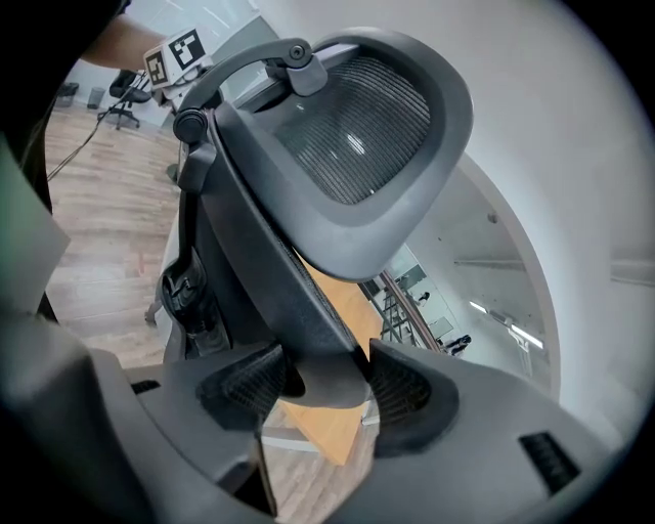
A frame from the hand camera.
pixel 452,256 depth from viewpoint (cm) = 445
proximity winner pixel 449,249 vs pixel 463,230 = pixel 463,230
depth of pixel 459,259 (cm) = 432
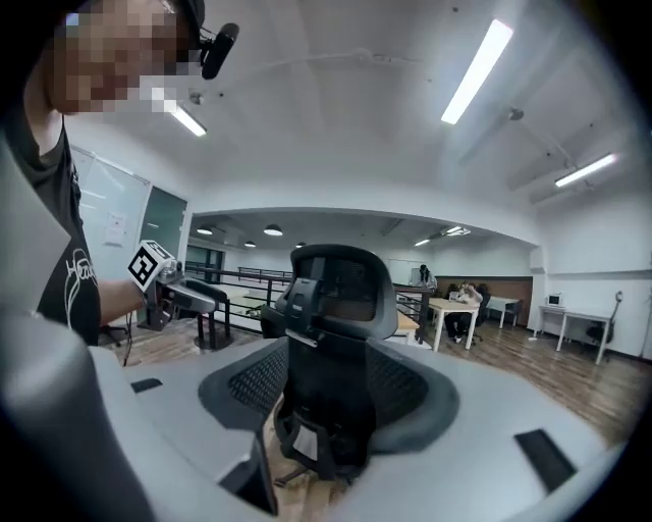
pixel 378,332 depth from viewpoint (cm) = 28
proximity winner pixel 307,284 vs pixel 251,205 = pixel 307,284
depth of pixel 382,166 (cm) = 236
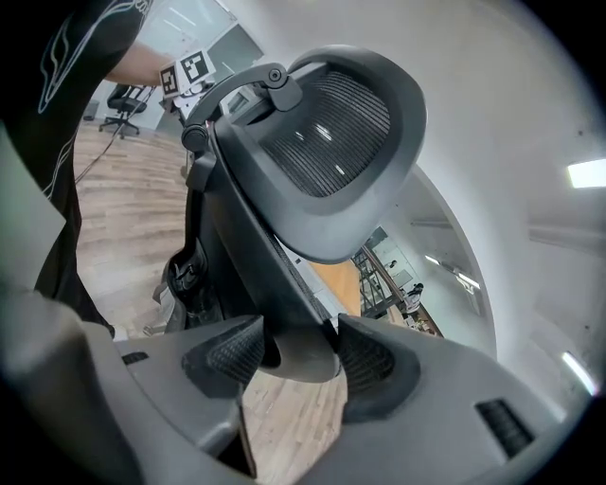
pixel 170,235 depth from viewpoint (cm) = 101
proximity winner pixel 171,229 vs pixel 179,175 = pixel 171,229
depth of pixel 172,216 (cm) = 113
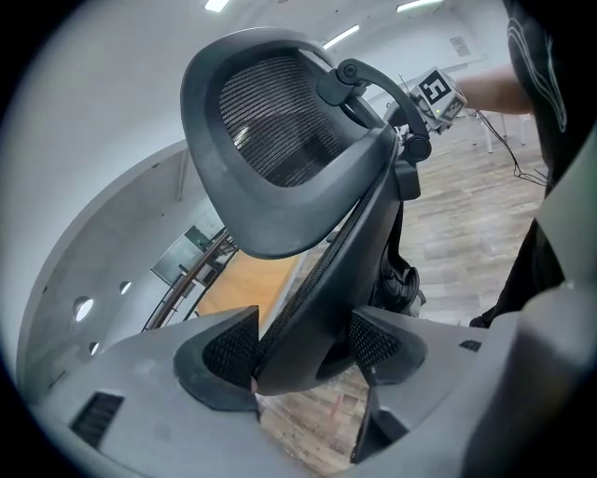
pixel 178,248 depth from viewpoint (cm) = 496
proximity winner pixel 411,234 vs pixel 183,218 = pixel 411,234
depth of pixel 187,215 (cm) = 484
